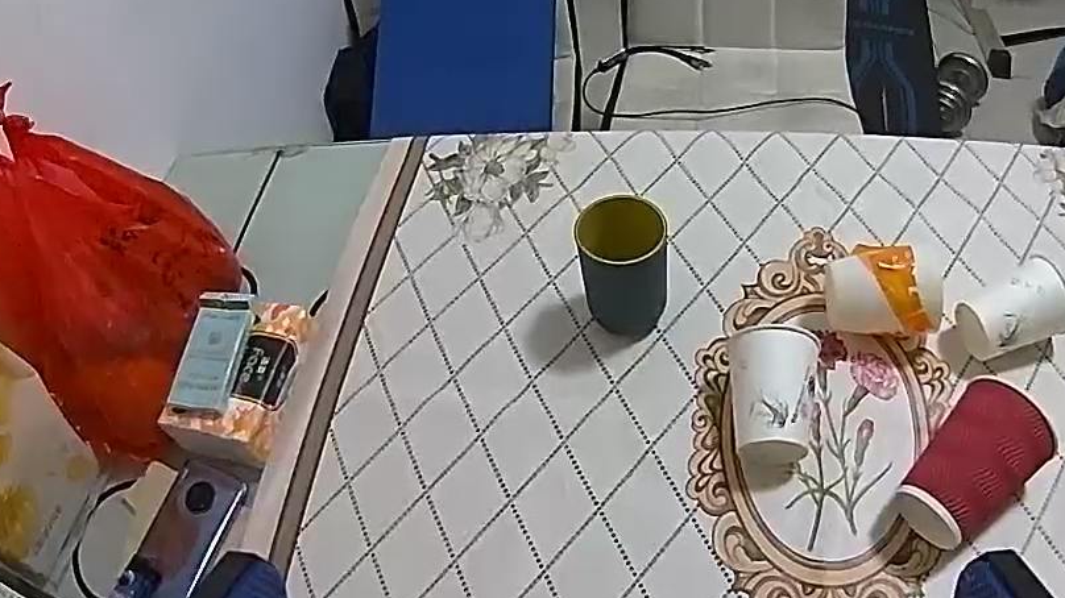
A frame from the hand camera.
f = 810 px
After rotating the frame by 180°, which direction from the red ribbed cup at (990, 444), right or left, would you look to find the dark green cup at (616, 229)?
right
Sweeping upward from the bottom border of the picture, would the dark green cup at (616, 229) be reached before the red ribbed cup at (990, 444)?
no
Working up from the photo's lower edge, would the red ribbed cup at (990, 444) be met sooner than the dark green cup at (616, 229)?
yes
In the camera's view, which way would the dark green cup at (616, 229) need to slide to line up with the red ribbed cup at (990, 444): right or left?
right
